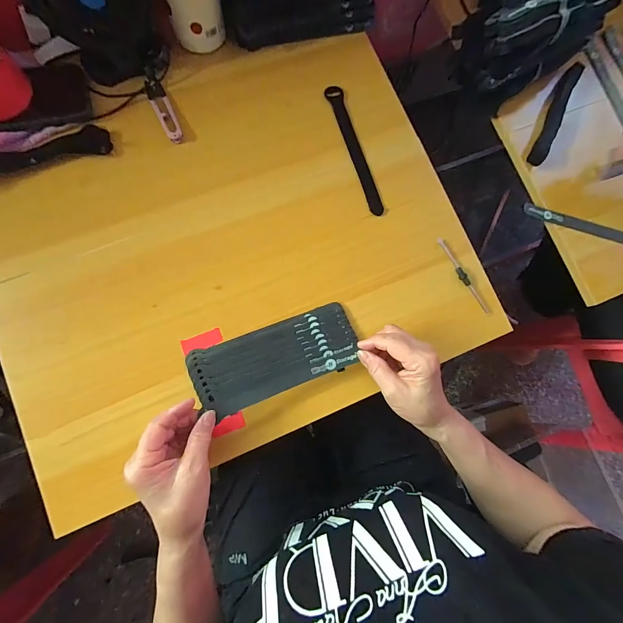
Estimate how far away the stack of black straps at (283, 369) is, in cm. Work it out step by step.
Endpoints: (194, 390), (356, 335)
True size: about 20.6 cm
Apparent size = sqrt((356 - 194)^2 + (390 - 335)^2) = 171 px
Focal length: about 310 px
Depth = focal length * true size / apparent size = 310 * 20.6 / 171 = 37.3 cm
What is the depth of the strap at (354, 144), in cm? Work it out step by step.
Endpoints: (330, 86), (382, 215)
True size: about 19.0 cm
Apparent size = sqrt((382 - 330)^2 + (215 - 86)^2) = 139 px
Depth = focal length * true size / apparent size = 310 * 19.0 / 139 = 42.4 cm
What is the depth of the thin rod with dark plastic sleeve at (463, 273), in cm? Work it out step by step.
Endpoints: (438, 239), (487, 313)
True size: about 11.7 cm
Apparent size = sqrt((487 - 438)^2 + (313 - 239)^2) = 89 px
Depth = focal length * true size / apparent size = 310 * 11.7 / 89 = 40.8 cm
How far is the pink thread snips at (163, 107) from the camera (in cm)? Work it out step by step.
Endpoints: (149, 79), (179, 143)
True size: about 9.2 cm
Apparent size = sqrt((179 - 149)^2 + (143 - 79)^2) = 71 px
Depth = focal length * true size / apparent size = 310 * 9.2 / 71 = 40.2 cm
